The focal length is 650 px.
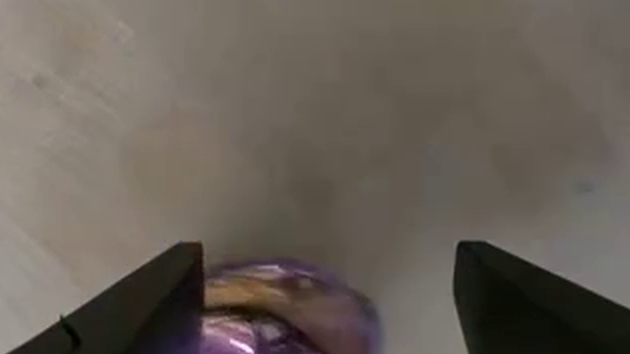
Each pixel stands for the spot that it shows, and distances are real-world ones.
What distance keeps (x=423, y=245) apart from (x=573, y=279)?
0.090 feet

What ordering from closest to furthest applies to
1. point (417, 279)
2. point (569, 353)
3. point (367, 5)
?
1. point (569, 353)
2. point (367, 5)
3. point (417, 279)

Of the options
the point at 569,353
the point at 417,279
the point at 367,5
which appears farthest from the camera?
the point at 417,279

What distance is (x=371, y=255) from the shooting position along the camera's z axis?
0.123 metres

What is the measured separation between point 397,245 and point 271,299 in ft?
0.083

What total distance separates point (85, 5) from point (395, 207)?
65 mm

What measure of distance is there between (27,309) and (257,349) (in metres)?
0.055

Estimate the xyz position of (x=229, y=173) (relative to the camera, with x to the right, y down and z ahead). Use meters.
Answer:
(-0.016, -0.001, 0.118)

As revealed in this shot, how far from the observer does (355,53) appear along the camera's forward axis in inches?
4.21

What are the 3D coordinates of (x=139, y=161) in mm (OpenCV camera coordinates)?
(-33, -3, 119)

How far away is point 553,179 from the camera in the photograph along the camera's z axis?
0.371 ft

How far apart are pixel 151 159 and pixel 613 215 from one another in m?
0.082

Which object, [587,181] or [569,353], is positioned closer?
[569,353]

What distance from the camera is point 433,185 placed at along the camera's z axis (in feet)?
0.379

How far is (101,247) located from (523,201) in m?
0.081

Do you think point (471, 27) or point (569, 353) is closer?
point (569, 353)

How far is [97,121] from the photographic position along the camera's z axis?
4.58 inches

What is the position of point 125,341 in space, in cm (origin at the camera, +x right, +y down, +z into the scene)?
(-2.0, 1.8, 6.8)

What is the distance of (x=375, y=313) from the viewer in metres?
0.128

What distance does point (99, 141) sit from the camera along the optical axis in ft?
0.387

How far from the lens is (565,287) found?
0.088 metres

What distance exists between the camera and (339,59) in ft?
0.354
